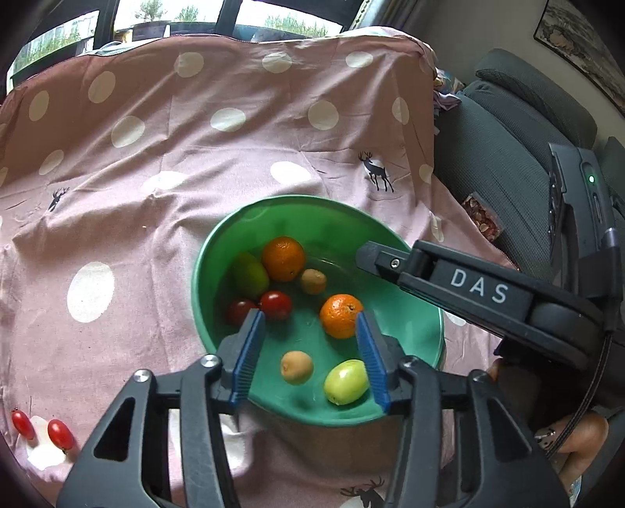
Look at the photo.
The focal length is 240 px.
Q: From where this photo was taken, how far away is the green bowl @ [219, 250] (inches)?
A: 7.3in
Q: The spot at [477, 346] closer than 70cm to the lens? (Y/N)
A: Y
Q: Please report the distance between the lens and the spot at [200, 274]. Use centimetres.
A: 14.9cm
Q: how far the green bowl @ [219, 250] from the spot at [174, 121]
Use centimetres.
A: 32.9cm
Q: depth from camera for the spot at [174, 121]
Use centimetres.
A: 32.9cm
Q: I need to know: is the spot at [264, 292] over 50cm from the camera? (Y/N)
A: N
